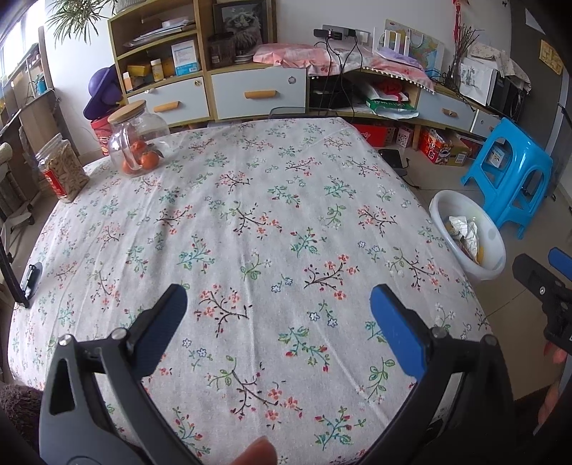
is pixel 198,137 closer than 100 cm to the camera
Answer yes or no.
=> Yes
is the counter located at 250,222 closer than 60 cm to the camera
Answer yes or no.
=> Yes
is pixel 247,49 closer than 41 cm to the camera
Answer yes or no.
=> No
